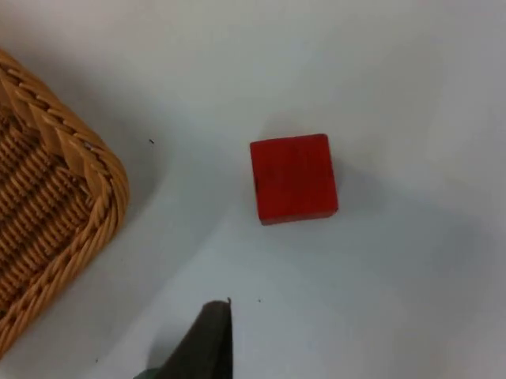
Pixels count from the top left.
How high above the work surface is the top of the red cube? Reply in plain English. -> Its top is 5.1 centimeters up.
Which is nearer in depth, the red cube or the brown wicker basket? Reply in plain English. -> It's the red cube.
